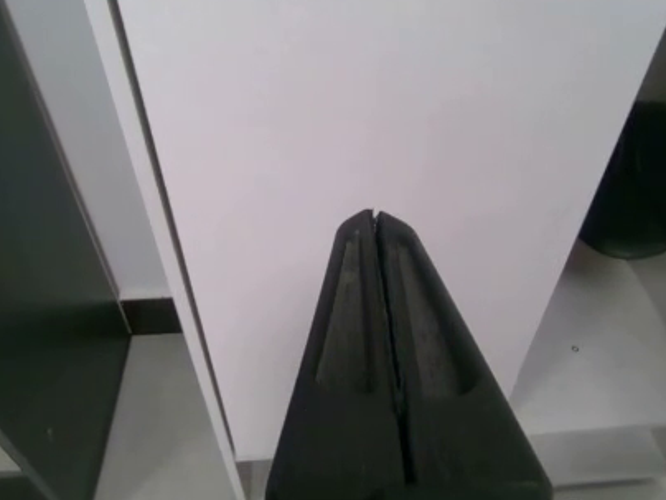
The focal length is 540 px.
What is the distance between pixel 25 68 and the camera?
1.555 ft

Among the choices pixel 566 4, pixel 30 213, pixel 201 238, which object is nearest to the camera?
pixel 566 4

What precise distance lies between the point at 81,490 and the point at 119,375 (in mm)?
151

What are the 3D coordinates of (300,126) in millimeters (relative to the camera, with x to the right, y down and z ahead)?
(-15, -58, 256)

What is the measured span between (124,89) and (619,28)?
21.8cm

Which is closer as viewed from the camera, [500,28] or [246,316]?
[500,28]

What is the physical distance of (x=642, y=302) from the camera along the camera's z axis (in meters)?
0.590

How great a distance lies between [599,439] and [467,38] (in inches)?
20.49

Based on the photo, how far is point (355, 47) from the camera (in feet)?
0.762

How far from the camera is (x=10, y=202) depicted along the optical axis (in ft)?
1.453

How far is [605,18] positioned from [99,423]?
1.972 feet

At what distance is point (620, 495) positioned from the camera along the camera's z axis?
57.7 centimetres

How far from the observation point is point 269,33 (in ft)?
0.739

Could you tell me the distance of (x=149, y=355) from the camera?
691 millimetres

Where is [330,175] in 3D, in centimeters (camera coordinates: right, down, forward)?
(-0.2, -3.8, 27.6)

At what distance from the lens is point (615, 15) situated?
233mm

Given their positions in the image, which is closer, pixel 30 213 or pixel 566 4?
pixel 566 4

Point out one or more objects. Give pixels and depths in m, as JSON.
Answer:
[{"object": "closed door", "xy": [383, 81], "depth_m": 0.244}]
